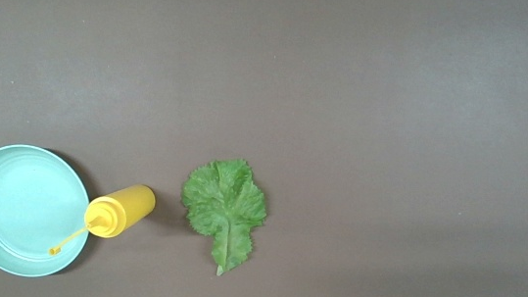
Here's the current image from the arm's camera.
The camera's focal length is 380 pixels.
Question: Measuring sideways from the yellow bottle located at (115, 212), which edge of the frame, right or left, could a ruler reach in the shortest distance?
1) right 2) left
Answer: 2

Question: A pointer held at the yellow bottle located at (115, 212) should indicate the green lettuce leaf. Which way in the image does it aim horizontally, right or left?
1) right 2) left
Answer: 1

